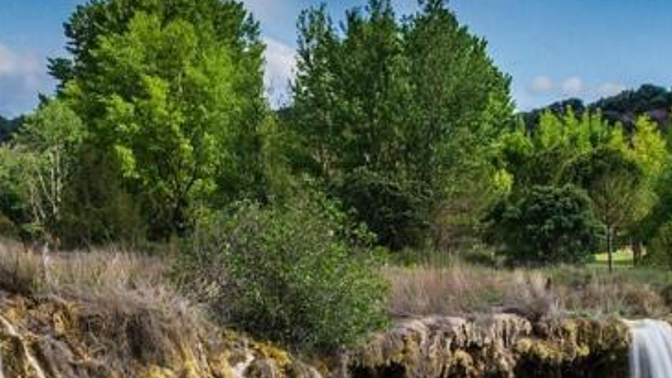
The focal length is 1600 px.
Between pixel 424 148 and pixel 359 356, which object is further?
pixel 424 148

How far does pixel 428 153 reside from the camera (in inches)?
2783

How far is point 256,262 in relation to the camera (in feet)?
105

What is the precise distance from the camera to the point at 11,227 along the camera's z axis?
199 ft

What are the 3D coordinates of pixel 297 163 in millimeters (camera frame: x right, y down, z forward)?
(-1738, -1159, 71896)

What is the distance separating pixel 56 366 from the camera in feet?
75.4

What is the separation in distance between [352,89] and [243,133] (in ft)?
26.6

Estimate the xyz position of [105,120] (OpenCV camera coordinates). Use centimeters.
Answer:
(-1000, -297, 6918)

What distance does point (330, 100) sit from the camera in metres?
72.1

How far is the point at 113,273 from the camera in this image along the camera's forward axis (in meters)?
27.2

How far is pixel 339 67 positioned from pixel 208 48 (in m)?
6.73

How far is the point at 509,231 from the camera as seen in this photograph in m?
73.3

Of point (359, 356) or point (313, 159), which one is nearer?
point (359, 356)

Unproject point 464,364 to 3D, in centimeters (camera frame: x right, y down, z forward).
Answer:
(346, 470, 4309)

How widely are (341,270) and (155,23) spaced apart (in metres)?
41.8

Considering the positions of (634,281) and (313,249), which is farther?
(634,281)

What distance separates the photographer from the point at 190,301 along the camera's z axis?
2859 cm

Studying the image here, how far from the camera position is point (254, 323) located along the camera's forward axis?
31.7 metres

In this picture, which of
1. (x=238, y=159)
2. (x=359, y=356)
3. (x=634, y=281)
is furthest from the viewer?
(x=238, y=159)

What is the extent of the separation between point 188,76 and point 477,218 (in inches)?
551

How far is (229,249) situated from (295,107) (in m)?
41.0

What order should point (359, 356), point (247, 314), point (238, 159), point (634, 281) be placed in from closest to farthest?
point (247, 314) < point (359, 356) < point (634, 281) < point (238, 159)

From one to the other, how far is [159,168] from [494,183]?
18.8 m
